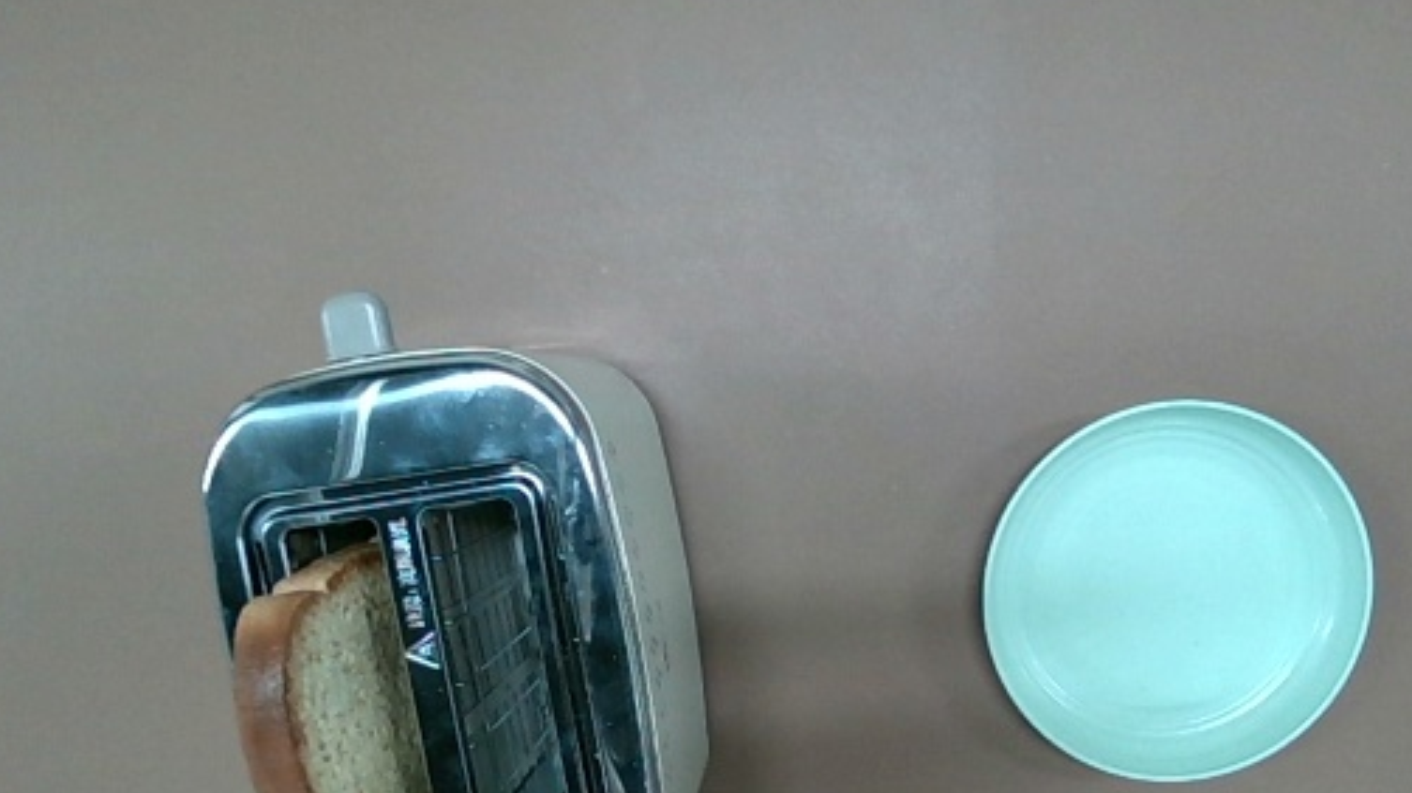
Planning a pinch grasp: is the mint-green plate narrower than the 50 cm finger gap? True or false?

true

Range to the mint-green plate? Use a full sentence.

The mint-green plate appears at a camera distance of 57.0 cm.

